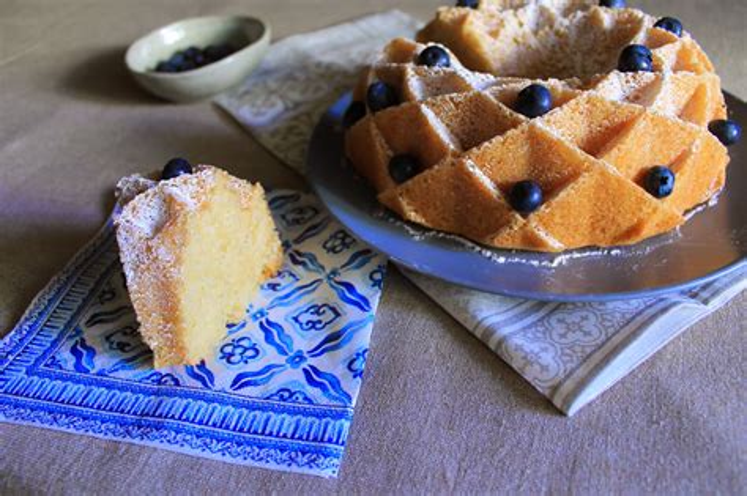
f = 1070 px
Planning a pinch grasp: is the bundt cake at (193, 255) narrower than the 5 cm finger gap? No.
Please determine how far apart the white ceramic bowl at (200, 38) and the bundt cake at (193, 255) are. Approx. 28.5 cm.
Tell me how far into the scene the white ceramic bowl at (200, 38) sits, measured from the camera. Approx. 70.8 cm.
